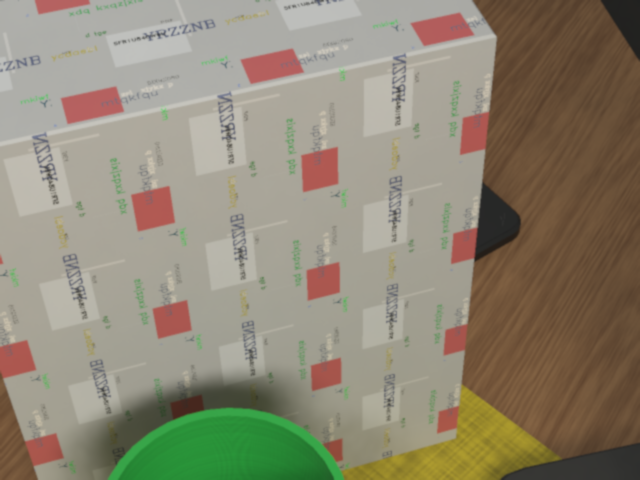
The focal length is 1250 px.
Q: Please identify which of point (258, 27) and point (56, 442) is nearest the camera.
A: point (258, 27)
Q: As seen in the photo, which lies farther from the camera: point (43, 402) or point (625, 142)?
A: point (625, 142)
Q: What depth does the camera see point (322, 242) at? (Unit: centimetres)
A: 40.5 cm
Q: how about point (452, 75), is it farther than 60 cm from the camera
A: no
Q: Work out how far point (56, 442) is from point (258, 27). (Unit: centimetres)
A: 16.7 cm
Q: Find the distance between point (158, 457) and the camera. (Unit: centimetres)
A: 41.1 cm
